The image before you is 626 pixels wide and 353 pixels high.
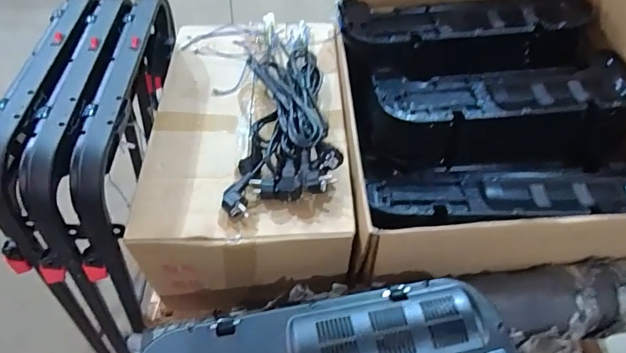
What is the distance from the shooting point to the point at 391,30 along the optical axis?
0.867 metres

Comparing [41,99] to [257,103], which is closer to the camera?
[41,99]

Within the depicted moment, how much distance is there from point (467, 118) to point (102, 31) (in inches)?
25.54

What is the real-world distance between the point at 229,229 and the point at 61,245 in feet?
0.824

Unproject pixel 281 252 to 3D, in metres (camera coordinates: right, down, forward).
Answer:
(-0.048, 0.116, 0.675)

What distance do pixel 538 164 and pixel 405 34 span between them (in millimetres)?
357

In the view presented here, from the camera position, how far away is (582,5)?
87.0 centimetres

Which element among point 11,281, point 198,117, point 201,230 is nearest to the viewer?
point 201,230

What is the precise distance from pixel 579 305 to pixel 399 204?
0.300 meters

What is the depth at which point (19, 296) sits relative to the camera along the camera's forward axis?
1653 millimetres

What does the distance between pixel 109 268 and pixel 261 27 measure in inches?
23.32

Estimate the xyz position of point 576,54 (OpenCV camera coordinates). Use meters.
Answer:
(0.525, -0.243, 0.888)

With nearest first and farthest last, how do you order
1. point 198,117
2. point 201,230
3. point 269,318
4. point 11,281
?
point 269,318
point 201,230
point 198,117
point 11,281

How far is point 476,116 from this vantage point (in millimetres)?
769

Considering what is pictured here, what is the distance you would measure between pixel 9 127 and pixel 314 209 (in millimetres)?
449

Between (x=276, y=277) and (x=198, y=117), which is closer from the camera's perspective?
(x=276, y=277)

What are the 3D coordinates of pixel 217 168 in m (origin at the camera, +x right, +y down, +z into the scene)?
(-0.160, -0.013, 0.742)

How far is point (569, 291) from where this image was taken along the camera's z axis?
662mm

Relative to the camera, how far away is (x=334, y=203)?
0.691m

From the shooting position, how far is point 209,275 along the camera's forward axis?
725mm

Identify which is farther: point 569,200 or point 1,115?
point 569,200

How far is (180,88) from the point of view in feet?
2.791

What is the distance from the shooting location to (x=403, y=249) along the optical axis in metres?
0.662
